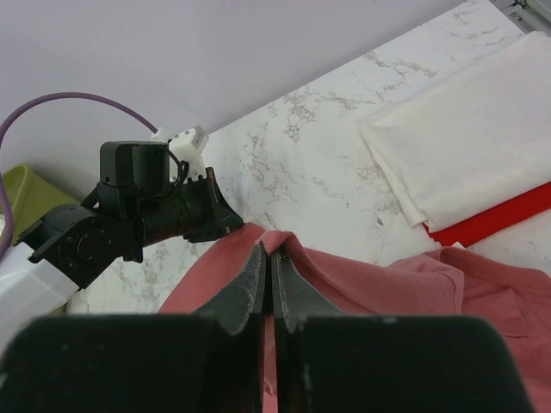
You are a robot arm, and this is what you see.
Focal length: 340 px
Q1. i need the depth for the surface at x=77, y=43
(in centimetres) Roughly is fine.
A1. 55 centimetres.

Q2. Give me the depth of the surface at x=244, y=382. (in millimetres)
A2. Maybe 57 millimetres.

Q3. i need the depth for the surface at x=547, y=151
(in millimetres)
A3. 331 millimetres.

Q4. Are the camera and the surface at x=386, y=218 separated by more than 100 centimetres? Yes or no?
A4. no

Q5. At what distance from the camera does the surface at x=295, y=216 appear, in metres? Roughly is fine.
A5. About 0.51 metres.

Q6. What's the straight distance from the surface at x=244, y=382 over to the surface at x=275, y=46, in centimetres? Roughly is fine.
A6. My estimate is 63 centimetres.

